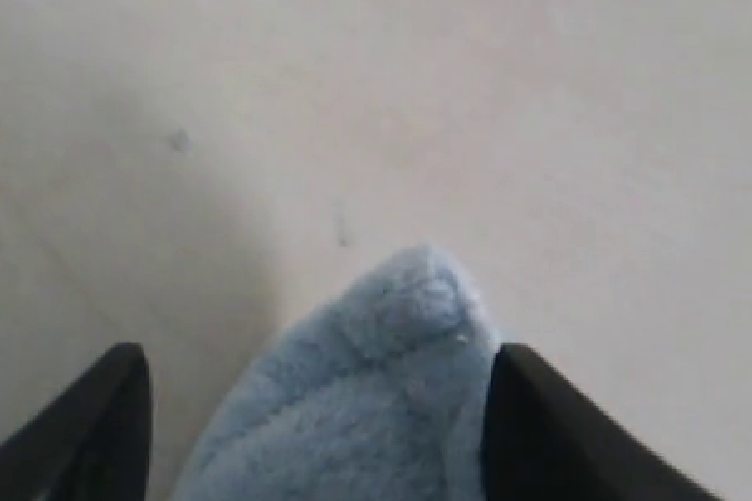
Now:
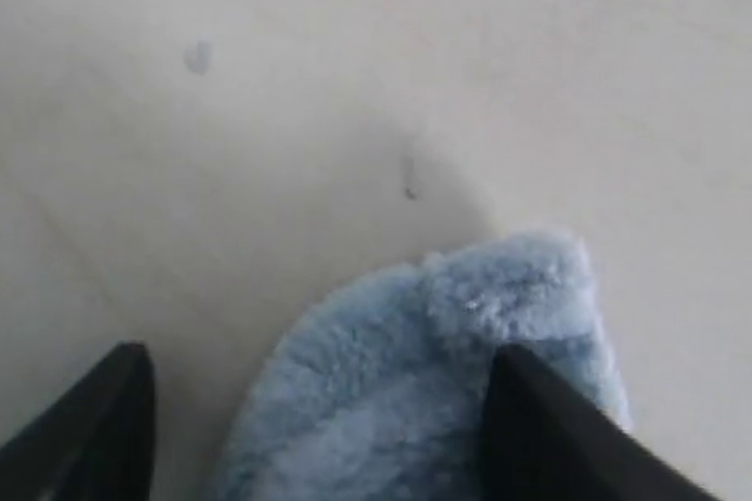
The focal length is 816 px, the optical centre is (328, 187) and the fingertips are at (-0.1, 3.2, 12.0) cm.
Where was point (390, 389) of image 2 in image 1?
[324, 390]
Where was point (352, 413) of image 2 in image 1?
[294, 409]
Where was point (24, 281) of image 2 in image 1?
[37, 304]
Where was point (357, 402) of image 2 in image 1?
[298, 401]
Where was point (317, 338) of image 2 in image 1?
[271, 351]
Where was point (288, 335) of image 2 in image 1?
[258, 355]
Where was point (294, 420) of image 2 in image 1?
[253, 415]
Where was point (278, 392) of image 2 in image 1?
[244, 396]
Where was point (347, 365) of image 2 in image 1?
[291, 374]
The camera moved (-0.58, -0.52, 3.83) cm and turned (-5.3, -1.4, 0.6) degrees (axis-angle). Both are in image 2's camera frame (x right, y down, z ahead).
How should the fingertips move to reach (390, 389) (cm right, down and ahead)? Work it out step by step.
Same point in image 1: (324, 390)
Lens distortion: small
With the camera's turn undone = (324, 390) rotated by (5.3, 1.4, -0.6) degrees = (346, 311)
Parallax in y = 311 - 389 = -78 px
Pixels from centre = 311 - 187 = 124 px
Depth = (focal length * move down - pixels from centre * move ahead) / parallax = (816 * (-0.52) - 124 * 3.83) / (-78) = (-424.32 - 474.92) / (-78) = -899.24 / (-78) = 11.5 cm
Right of the camera = (x - centre x) * depth / focal length = (390 - 328) * 11.5 / 816 = 0.9 cm
Down from the camera = (y - centre y) * depth / focal length = (389 - 187) * 11.5 / 816 = 2.8 cm
From the fingertips = (right, down, depth) - fingertips = (0.9, 2.8, 11.5) - (-0.1, 3.2, 12.0) = (1.0, -0.4, -0.5) cm
Between the fingers? yes
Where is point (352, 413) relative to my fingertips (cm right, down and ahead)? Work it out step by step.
Same point in image 1: (294, 409)
Lens distortion: small
With the camera's turn undone = (294, 409) rotated by (5.3, 1.4, -0.6) degrees = (316, 330)
Parallax in y = 330 - 413 = -83 px
Pixels from centre = 330 - 187 = 143 px
Depth = (focal length * move down - pixels from centre * move ahead) / parallax = (816 * (-0.52) - 143 * 3.83) / (-83) = (-424.32 - 547.69) / (-83) = -972.01 / (-83) = 11.7 cm
Right of the camera = (x - centre x) * depth / focal length = (352 - 328) * 11.7 / 816 = 0.3 cm
Down from the camera = (y - centre y) * depth / focal length = (413 - 187) * 11.7 / 816 = 3.2 cm
From the fingertips = (right, down, depth) - fingertips = (0.3, 3.2, 11.7) - (-0.1, 3.2, 12.0) = (0.4, 0.0, -0.3) cm
Between the fingers? yes
